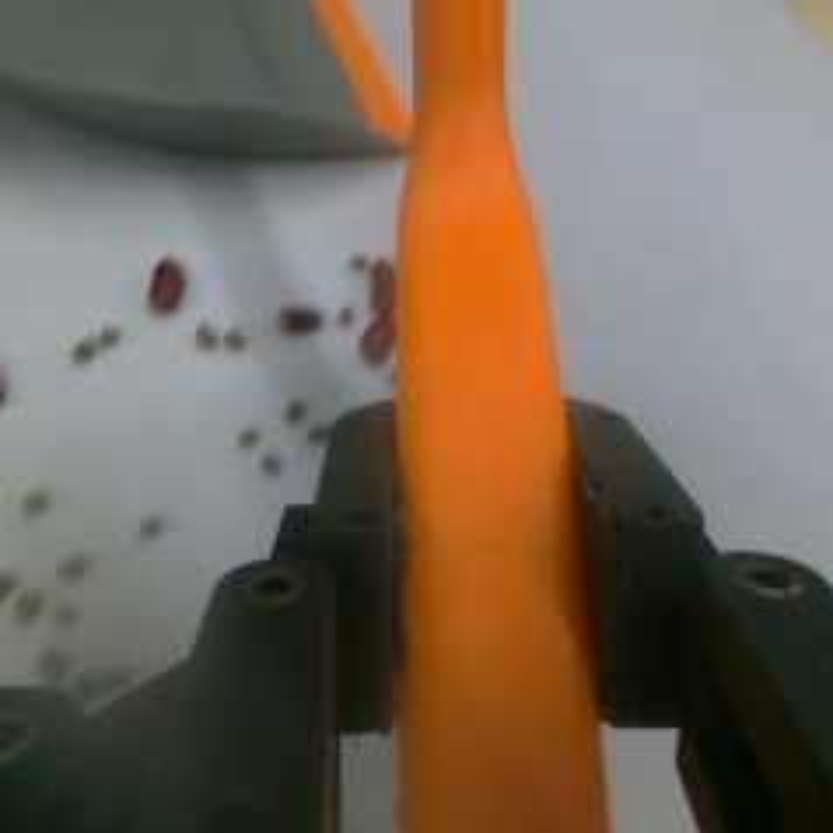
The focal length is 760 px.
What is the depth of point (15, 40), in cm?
23.7
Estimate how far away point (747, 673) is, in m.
0.060
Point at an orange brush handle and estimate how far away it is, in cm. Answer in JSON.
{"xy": [502, 733], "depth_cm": 7.5}
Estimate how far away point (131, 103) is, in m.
0.201
